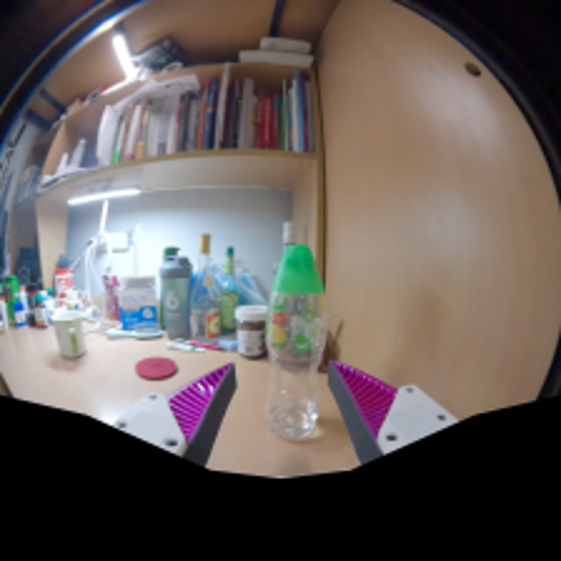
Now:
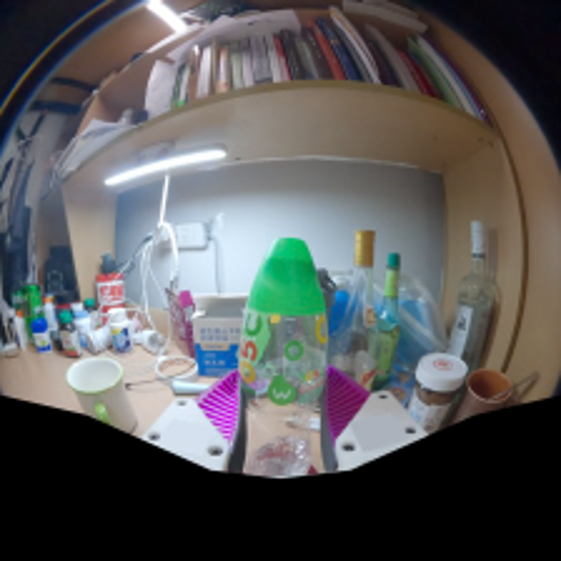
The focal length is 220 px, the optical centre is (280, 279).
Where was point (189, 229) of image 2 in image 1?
[117, 236]
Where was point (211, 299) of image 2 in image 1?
[130, 278]
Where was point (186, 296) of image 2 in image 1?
[115, 279]
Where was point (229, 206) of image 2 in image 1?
[144, 218]
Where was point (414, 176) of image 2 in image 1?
[278, 192]
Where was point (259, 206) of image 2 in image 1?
[163, 219]
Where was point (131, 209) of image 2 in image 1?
[77, 218]
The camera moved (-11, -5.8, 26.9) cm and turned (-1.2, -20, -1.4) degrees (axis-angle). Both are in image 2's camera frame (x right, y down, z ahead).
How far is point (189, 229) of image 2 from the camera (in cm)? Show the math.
In image 1: (117, 236)
Lens distortion: too large to triangulate
Depth by eye ~ 62.6 cm
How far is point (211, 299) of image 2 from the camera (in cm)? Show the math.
In image 1: (130, 278)
Lens distortion: too large to triangulate
Depth by eye ~ 37.7 cm
